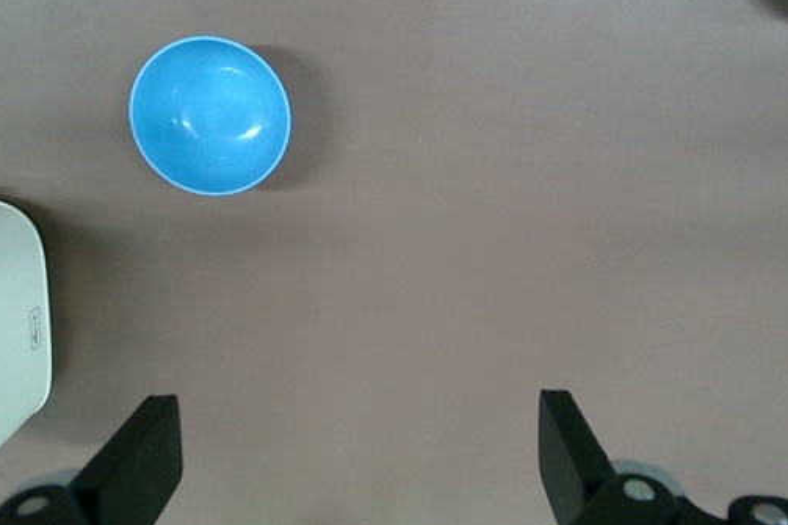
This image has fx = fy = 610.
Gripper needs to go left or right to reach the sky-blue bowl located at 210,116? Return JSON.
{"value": "left"}

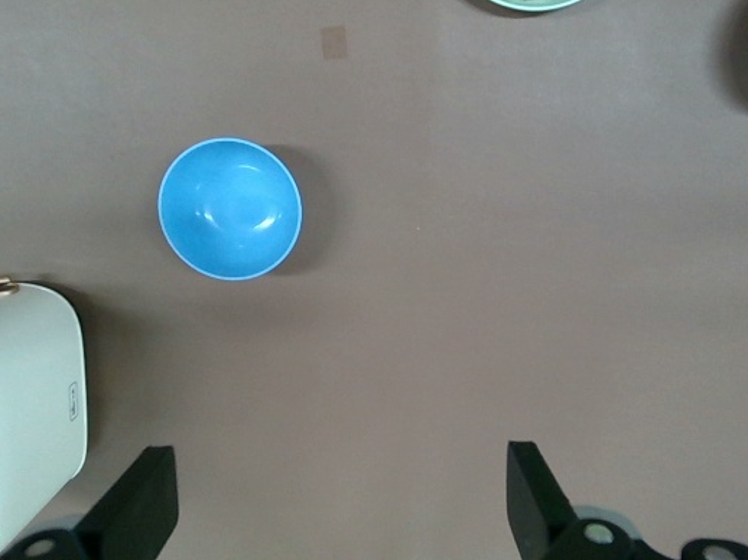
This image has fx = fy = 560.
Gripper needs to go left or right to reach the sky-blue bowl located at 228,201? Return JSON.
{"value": "left"}

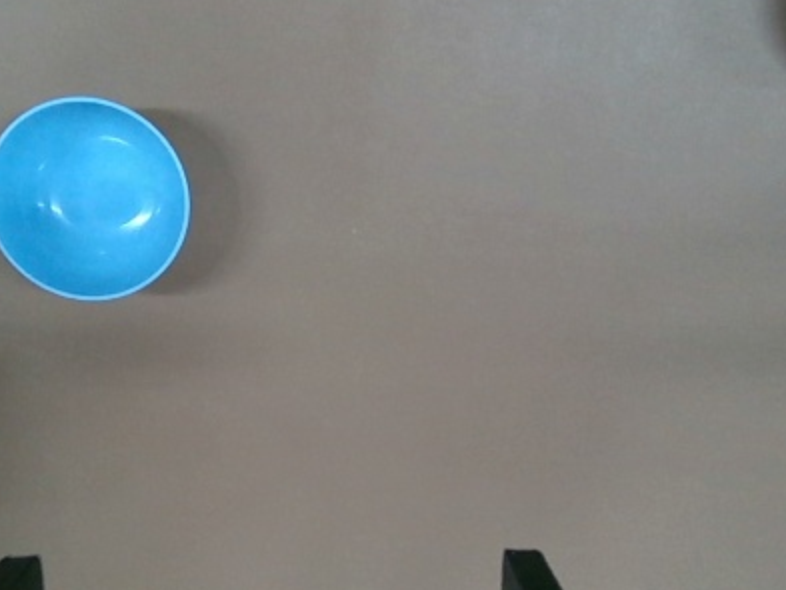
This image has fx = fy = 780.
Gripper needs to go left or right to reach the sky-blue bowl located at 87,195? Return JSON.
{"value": "left"}

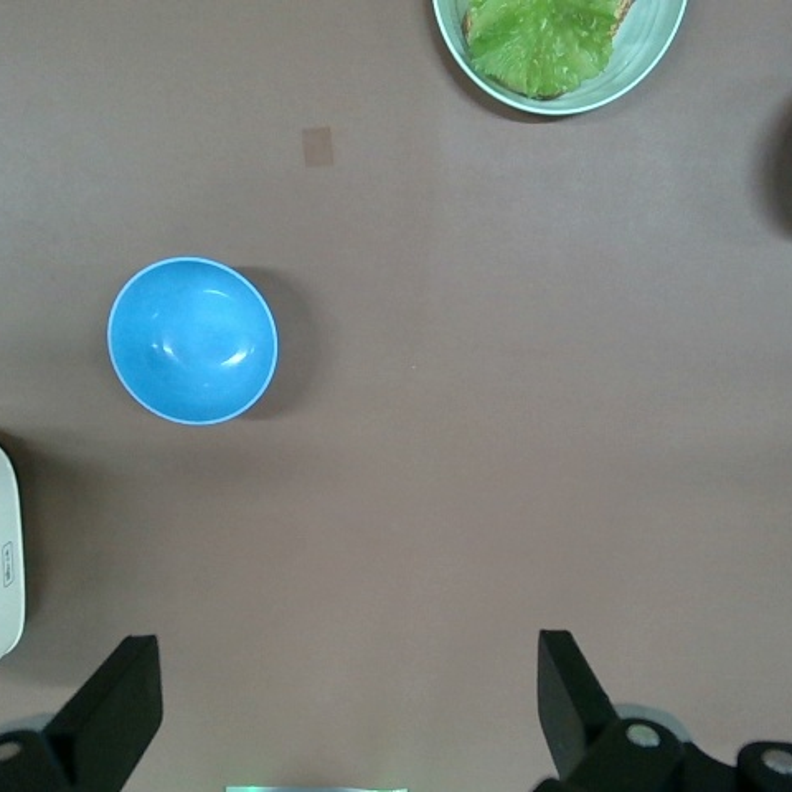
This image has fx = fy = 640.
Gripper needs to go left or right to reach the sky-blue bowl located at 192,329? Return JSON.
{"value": "left"}

